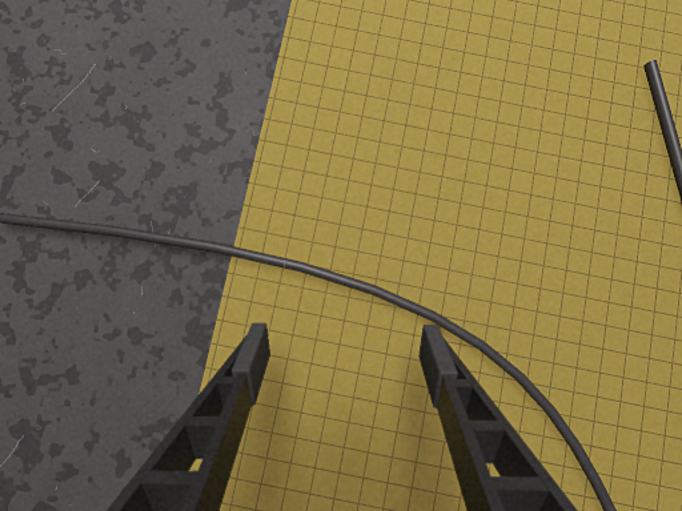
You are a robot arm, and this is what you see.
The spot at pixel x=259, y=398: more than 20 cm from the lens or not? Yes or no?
No.
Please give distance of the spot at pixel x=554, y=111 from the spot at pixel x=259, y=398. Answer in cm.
21.1 cm.
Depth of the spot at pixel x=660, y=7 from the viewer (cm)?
17.1 cm.
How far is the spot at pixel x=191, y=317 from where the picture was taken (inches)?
6.1 in.
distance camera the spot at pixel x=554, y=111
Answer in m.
0.165 m.
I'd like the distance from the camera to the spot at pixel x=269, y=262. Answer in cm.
15.1 cm.
